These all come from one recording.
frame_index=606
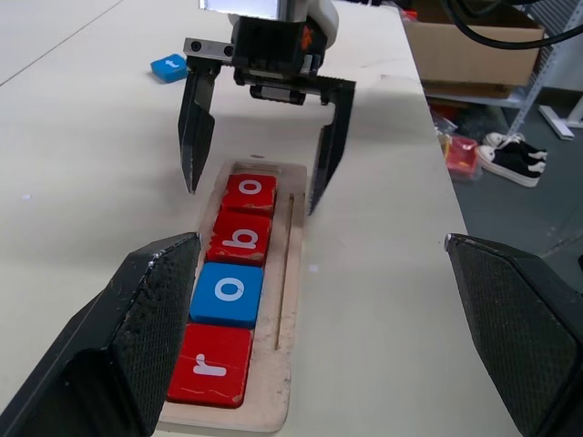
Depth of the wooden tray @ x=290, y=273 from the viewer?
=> Approximately 19.3 cm.
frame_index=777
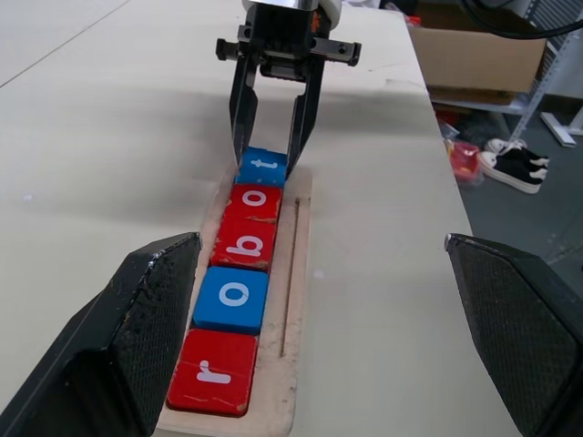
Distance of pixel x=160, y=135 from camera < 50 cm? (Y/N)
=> Y.
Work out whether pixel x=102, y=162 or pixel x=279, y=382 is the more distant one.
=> Pixel x=102, y=162.
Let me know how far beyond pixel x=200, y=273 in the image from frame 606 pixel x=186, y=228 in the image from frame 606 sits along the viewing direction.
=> Approximately 3.3 cm.
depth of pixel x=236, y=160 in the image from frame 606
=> Approximately 26.0 cm.
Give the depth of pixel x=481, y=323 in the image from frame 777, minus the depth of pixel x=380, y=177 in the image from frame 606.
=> -18.0 cm.
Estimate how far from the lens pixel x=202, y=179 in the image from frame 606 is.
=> Approximately 24.8 cm.
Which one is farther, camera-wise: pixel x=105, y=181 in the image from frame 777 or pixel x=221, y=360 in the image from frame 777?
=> Pixel x=105, y=181 in the image from frame 777.
